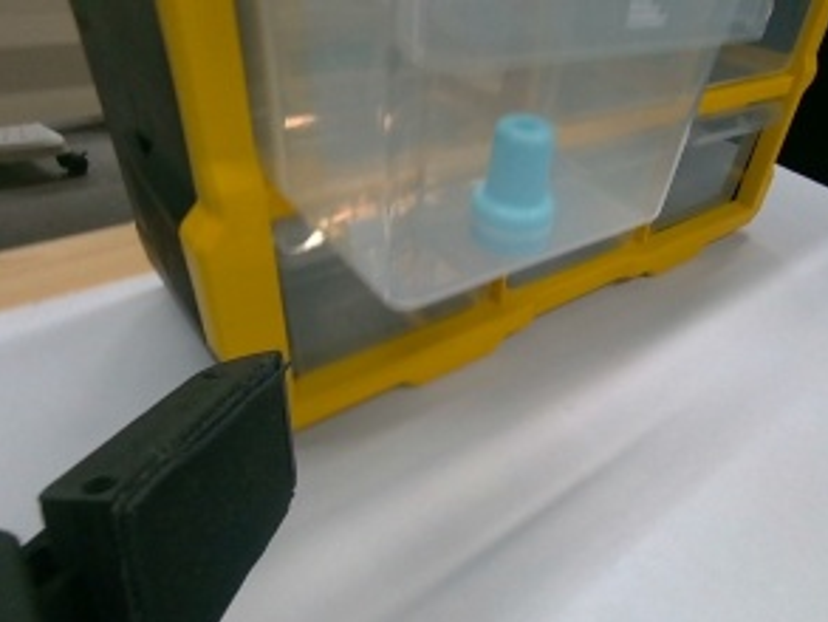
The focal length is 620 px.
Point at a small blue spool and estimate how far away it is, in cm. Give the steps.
Position in the image: (512, 196)
Opposite edges: (484, 183), (549, 183)
Apparent span = 549 − 484 = 65 px
Physical span ≈ 1.8 cm
Depth = focal length × physical span ÷ apparent span = 620 × 1.8 ÷ 65 = 17.2 cm
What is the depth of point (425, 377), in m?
0.306
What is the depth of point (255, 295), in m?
0.214
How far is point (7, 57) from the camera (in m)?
1.024
